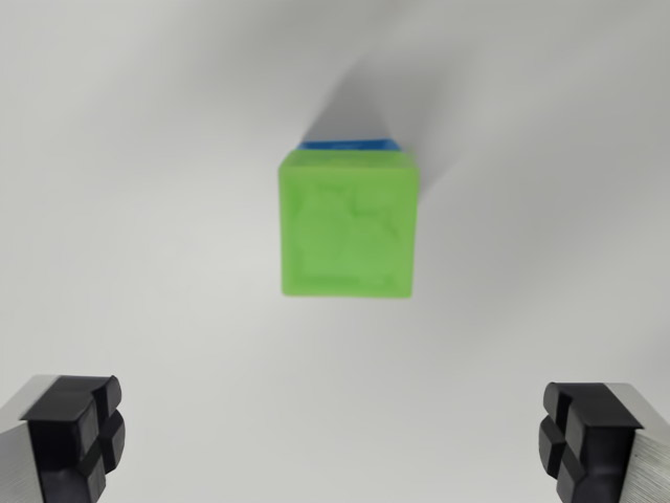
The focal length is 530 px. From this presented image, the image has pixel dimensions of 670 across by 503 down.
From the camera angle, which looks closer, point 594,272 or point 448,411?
point 594,272

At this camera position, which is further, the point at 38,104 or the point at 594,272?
the point at 594,272

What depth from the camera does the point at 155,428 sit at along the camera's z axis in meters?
0.363

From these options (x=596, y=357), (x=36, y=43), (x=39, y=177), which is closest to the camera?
(x=36, y=43)

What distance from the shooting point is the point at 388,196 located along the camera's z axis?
206 millimetres

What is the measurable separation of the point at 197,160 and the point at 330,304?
117mm

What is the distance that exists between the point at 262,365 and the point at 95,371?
109 mm

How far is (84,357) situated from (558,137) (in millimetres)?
321

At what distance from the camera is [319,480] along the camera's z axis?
375mm

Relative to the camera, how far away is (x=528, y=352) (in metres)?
0.341

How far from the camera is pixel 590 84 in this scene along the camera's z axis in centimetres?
28.9

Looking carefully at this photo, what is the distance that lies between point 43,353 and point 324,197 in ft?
0.817

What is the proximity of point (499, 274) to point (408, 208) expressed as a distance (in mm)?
140

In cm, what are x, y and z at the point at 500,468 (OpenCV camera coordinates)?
(10.9, 14.9, 36.9)

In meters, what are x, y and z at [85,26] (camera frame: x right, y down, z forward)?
(-0.137, -0.120, 0.283)

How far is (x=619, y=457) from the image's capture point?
9.0 cm

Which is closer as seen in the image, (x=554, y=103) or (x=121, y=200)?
(x=554, y=103)

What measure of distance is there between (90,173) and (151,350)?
11.7 cm

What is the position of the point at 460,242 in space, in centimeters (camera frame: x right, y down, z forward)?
(7.0, -0.6, 31.8)

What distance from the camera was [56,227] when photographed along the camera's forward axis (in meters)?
0.319

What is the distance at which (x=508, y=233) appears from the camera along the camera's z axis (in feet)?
1.036

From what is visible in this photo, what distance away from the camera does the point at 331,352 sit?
343 mm

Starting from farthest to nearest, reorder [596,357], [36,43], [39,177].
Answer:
[596,357]
[39,177]
[36,43]
